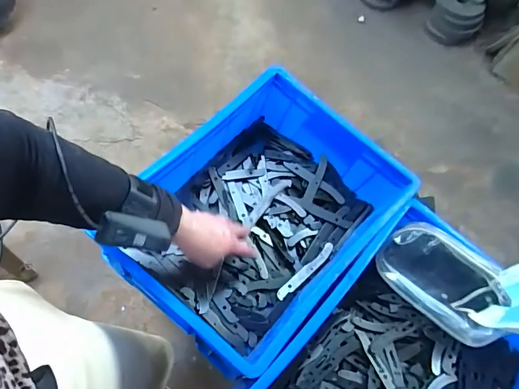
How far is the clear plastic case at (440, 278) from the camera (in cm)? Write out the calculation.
Opposite edges: (386, 242), (504, 334)
True span ≈ 22.2 cm
Span in the image = sqrt((504 - 386)^2 + (334 - 242)^2) = 150 px
Focal length ≈ 380 px
Depth = focal length * true span / span in the image = 380 * 22.2 / 150 = 56.2 cm
